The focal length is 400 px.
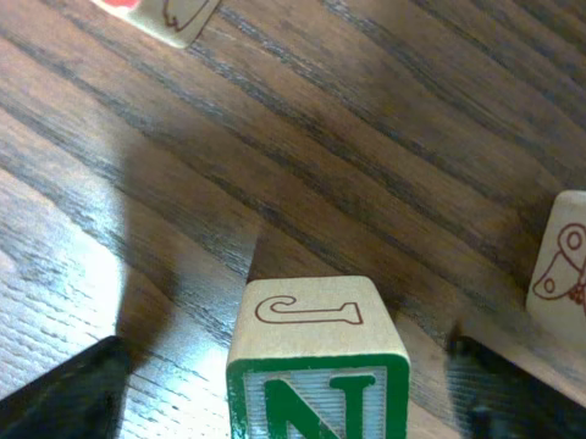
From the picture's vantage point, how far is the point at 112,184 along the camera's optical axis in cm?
8.4

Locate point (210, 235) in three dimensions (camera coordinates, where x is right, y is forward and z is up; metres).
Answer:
(-0.018, 0.088, -0.004)

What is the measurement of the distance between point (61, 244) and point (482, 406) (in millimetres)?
94

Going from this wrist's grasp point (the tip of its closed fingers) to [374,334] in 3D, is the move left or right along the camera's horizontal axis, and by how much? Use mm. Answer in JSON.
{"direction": "right", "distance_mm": 17}

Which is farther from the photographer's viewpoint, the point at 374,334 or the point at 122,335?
the point at 122,335

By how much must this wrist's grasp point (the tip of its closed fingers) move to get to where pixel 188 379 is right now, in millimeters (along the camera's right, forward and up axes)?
(-23, 3, -6)

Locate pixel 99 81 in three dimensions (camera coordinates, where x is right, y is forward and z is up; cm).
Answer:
(-3.9, 7.9, 2.8)

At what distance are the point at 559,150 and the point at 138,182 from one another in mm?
89

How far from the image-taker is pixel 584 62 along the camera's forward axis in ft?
0.260

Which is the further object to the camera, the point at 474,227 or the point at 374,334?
the point at 474,227

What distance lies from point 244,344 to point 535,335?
7.4 cm

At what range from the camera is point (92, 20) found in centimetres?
7.5

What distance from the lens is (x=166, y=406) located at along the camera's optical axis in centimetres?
10.0

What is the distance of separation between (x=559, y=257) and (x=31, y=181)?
11.3 cm

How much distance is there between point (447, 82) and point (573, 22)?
0.084ft

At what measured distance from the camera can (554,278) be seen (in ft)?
0.275

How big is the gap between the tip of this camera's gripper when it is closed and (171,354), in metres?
0.027

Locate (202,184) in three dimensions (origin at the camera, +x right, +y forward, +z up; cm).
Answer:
(-2.0, 8.5, 0.7)

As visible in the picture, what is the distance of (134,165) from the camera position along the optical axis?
0.273 ft

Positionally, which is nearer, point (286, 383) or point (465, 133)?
point (286, 383)

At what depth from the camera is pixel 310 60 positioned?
0.078 metres

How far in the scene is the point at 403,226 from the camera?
0.088m

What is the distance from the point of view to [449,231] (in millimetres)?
88

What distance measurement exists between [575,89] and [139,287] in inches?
4.02
